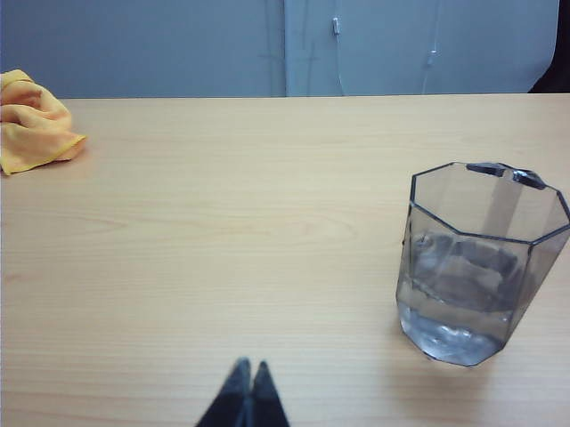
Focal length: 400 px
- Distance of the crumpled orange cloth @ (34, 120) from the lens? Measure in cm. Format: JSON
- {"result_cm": 47.6}
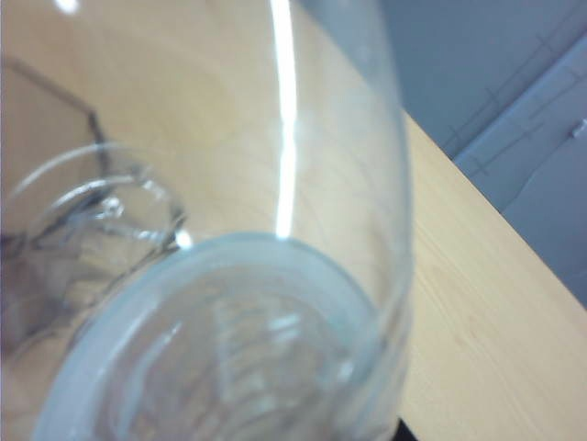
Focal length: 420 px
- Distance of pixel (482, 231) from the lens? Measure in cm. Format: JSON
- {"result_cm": 45.2}
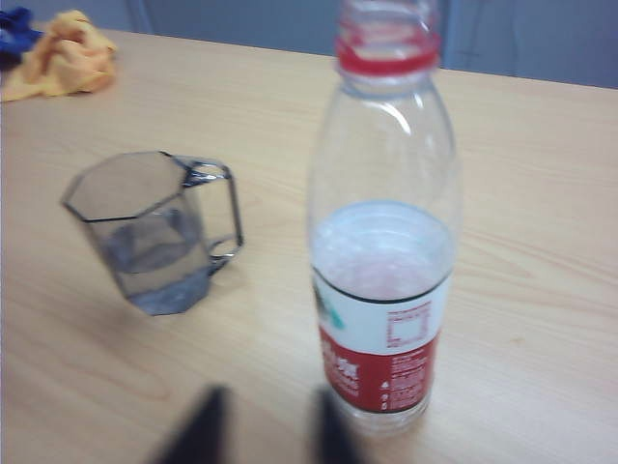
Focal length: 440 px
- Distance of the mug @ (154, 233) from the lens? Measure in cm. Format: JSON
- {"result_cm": 27.7}
